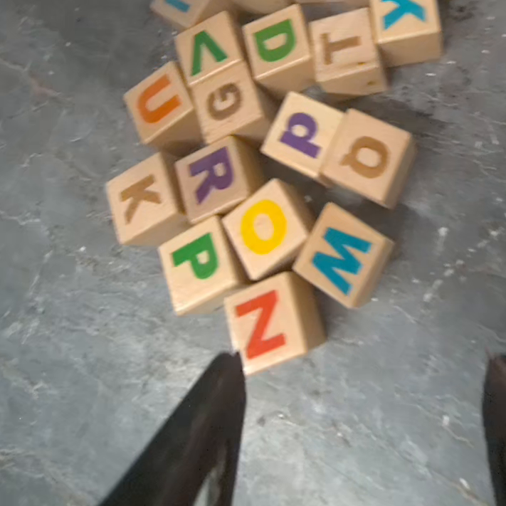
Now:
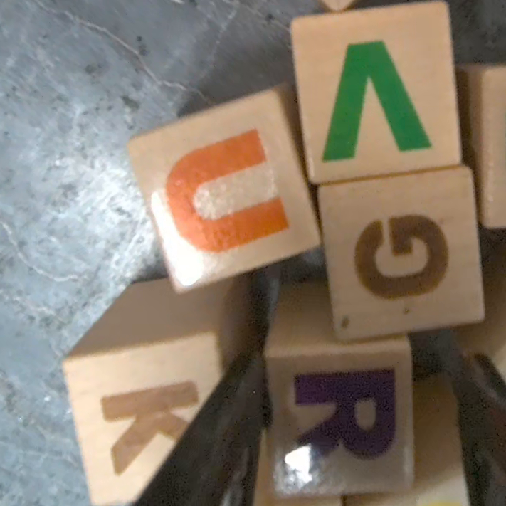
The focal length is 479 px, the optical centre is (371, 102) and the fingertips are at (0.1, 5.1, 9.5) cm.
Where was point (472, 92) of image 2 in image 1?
[247, 38]
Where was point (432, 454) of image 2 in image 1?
[255, 182]
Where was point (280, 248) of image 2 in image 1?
[179, 113]
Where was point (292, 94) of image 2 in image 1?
[177, 59]
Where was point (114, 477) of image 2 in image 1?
[127, 225]
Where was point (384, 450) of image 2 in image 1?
[230, 183]
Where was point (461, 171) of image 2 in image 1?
[241, 62]
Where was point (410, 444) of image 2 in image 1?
[242, 178]
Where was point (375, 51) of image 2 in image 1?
[203, 33]
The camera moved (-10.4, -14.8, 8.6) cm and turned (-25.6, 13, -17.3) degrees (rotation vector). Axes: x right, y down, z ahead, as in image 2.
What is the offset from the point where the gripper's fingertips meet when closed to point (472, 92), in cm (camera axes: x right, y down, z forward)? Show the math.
In image 1: (247, 38)
Lens distortion: small
Without the rotation = (247, 38) rotated by (25.6, -13, 17.3) degrees = (152, -299)
Disparity in y = -299 - 92 = -391 px
Pixels from centre = -299 - 102 = -401 px
Depth = (focal length * move down - pixels from centre * move ahead) / disparity = (479 * (-14.8) - (-401) * 8.6) / (-391) = (-7089.2 - (-3448.6)) / (-391) = -3640.6 / (-391) = 9.3 cm
Right of the camera = (x - centre x) * depth / focal length = (472 - 371) * 9.3 / 479 = 2.0 cm
Down from the camera = (y - centre y) * depth / focal length = (92 - 102) * 9.3 / 479 = -0.2 cm
From the fingertips = (right, down, depth) - fingertips = (2.0, -0.2, 9.3) - (0.1, 5.1, 9.5) = (1.9, -5.3, -0.2) cm
If I closed now, would that point be between the fingertips? no
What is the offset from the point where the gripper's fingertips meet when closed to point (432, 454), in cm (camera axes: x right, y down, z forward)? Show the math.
In image 1: (255, 182)
Lens distortion: small
Without the rotation = (255, 182) rotated by (25.6, -13, 17.3) degrees = (136, -100)
Disparity in y = -100 - 454 = -554 px
Pixels from centre = -100 - 102 = -202 px
Depth = (focal length * move down - pixels from centre * move ahead) / disparity = (479 * (-14.8) - (-202) * 8.6) / (-554) = (-7089.2 - (-1737.2)) / (-554) = -5352 / (-554) = 9.7 cm
Right of the camera ≈ 1.3 cm
Down from the camera ≈ 6.6 cm
From the fingertips = (right, down, depth) - fingertips = (1.3, 6.6, 9.7) - (0.1, 5.1, 9.5) = (1.2, 1.5, 0.2) cm
If I closed now, would that point be between the fingertips? maybe
